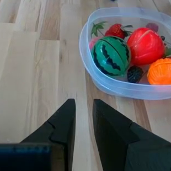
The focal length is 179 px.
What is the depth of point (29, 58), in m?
0.306
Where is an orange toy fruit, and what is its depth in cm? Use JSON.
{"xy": [167, 71], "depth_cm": 24.0}
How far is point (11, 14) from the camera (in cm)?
36.9
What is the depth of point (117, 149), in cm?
6.7
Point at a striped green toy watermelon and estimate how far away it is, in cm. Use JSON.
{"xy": [111, 55], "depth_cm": 23.4}
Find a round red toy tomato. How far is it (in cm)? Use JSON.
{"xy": [146, 46], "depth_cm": 25.4}
